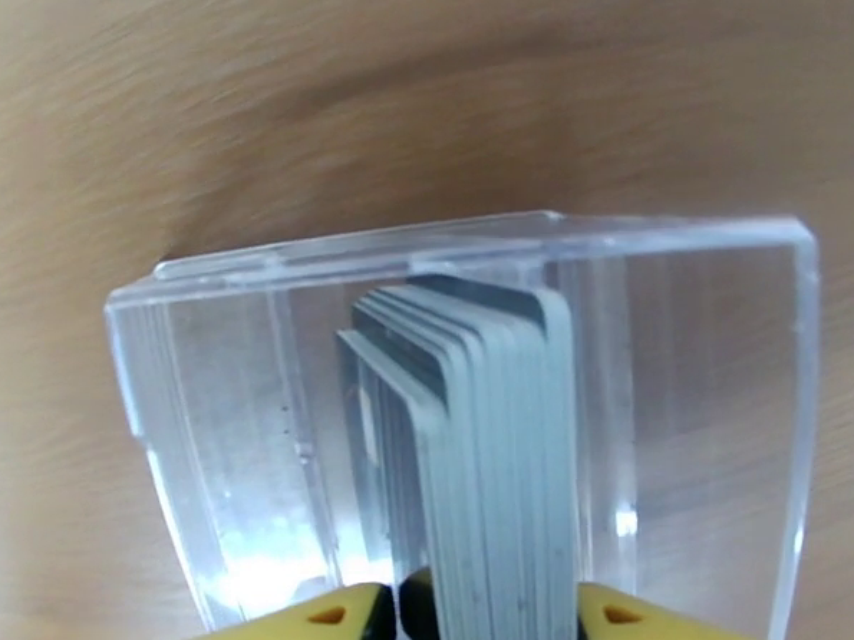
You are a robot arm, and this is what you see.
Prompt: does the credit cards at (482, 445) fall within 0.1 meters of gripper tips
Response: Yep.

